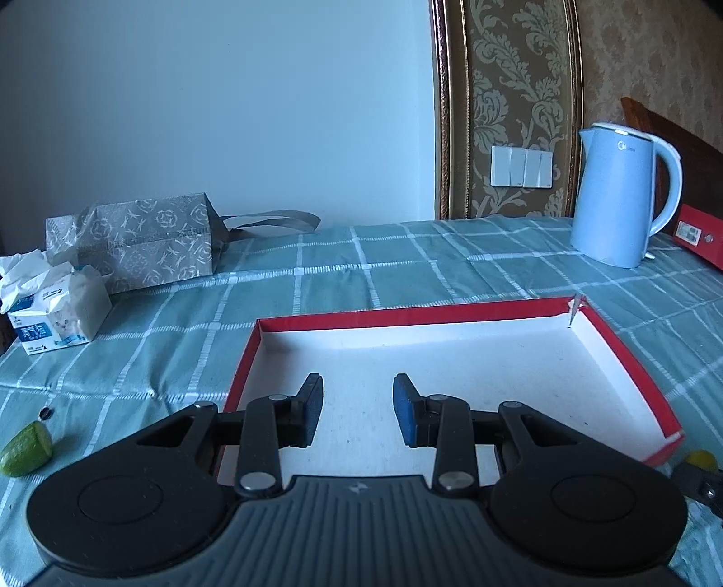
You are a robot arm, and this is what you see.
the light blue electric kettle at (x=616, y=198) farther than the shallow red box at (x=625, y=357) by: 18.9 centimeters.
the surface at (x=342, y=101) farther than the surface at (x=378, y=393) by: 33.9 centimeters.
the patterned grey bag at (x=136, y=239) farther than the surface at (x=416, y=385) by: 14.6 centimeters.
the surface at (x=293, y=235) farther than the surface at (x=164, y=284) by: 13.4 centimeters.
